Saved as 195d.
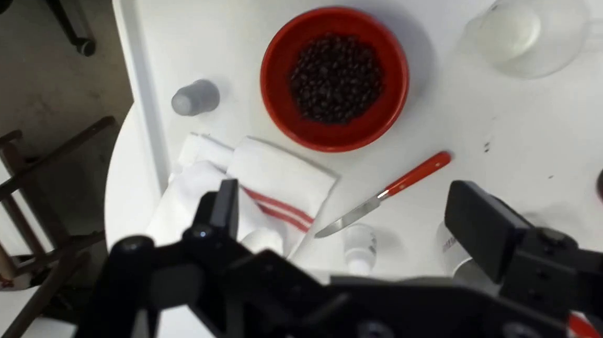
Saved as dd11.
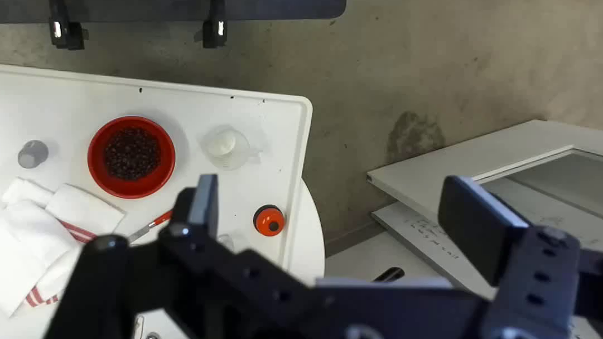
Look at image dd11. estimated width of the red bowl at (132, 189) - 6.6 inches
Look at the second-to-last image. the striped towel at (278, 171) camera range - 20.9 inches
